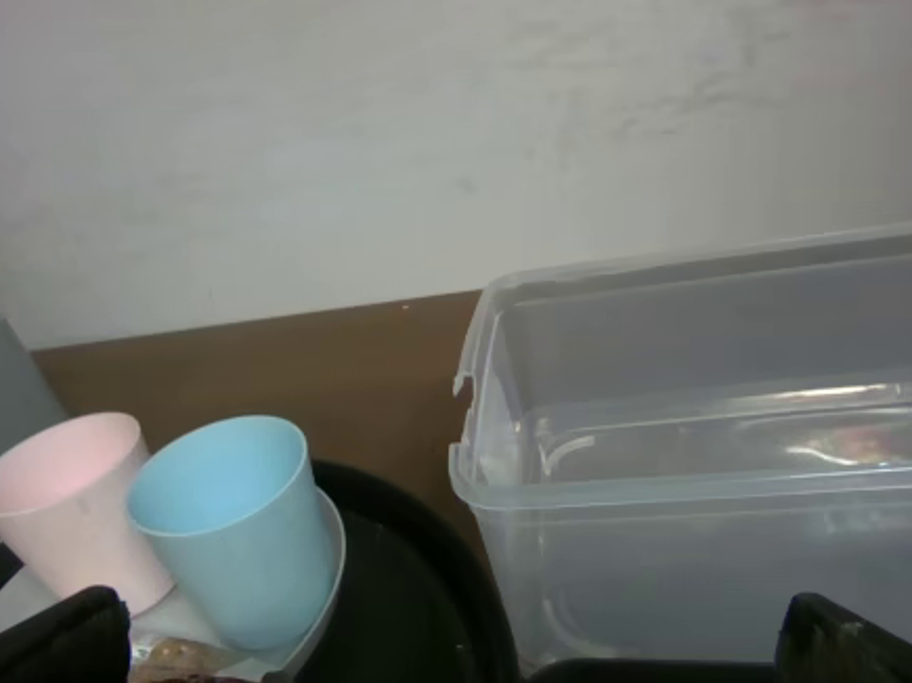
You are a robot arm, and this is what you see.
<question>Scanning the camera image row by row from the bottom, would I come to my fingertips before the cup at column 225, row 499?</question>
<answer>Yes</answer>
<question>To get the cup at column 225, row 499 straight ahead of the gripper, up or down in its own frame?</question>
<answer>Down</answer>
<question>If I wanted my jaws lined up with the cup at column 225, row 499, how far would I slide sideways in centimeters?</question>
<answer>Left by 10.6 cm</answer>
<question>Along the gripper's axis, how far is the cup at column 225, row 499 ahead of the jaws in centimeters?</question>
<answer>Roughly 19.4 cm</answer>
